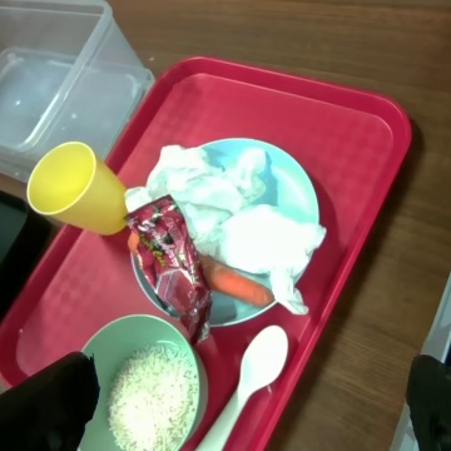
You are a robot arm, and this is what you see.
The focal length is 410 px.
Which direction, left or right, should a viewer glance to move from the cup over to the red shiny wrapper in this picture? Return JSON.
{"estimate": "right"}
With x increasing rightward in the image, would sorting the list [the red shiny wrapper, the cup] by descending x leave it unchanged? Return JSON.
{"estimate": "yes"}
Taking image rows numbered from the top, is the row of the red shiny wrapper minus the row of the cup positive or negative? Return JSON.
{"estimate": "positive"}
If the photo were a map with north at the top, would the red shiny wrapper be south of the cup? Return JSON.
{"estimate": "yes"}
